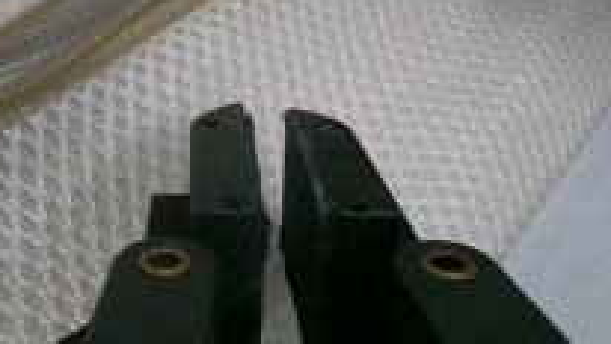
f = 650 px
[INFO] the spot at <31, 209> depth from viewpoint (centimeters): 9
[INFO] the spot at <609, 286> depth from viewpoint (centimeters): 16
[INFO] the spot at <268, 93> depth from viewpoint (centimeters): 13
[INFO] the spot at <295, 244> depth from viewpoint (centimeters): 9
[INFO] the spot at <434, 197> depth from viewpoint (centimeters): 13
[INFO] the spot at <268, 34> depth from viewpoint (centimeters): 14
